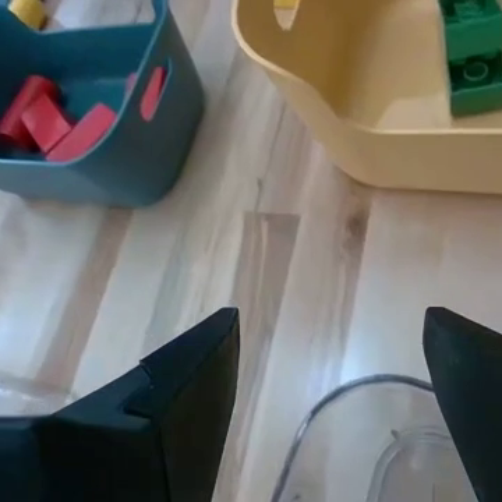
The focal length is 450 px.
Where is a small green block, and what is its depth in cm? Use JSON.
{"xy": [477, 75], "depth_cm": 26.5}
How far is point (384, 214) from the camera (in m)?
0.271
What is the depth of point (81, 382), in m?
0.293
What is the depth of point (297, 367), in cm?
25.3
